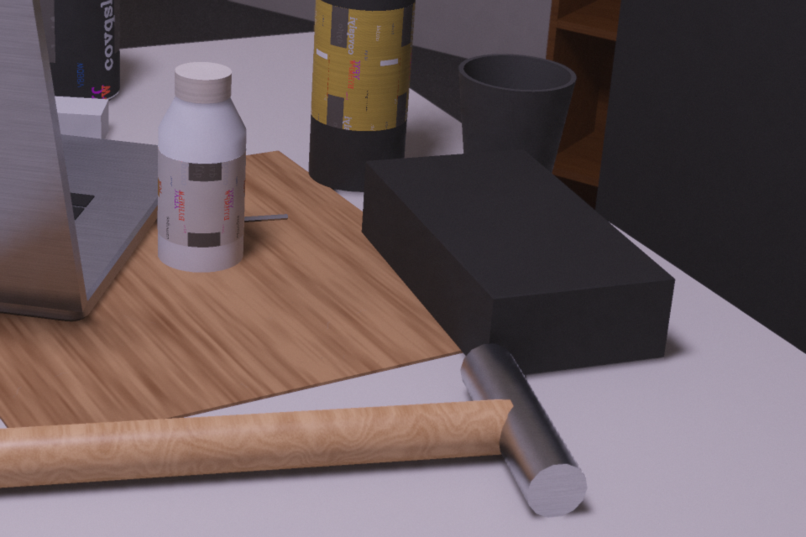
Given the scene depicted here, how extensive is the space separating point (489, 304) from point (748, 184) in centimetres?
60.9

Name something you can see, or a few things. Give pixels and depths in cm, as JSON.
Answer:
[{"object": "cup", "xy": [515, 108], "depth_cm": 98.6}, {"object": "box", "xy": [515, 260], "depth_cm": 83.9}]

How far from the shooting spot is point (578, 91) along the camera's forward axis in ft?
7.857

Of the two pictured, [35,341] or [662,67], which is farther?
[662,67]

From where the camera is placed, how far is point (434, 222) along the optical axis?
0.876 metres

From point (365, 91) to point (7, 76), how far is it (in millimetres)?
302

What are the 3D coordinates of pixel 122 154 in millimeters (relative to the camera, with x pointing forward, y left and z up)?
(1026, 173, 70)

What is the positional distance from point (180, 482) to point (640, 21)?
0.853 m

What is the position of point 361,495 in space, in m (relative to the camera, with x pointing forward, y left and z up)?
(0.720, 0.018, -0.098)

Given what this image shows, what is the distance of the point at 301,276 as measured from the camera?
2.992 ft

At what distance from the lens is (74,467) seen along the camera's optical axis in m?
0.699

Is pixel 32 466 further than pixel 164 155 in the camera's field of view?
No

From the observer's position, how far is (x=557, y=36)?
2.278 m

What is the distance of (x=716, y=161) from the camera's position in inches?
54.69

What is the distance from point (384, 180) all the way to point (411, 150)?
181mm

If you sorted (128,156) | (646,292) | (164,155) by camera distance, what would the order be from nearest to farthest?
(646,292) < (164,155) < (128,156)

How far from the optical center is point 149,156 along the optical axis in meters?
1.026

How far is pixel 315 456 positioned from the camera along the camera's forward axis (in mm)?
724
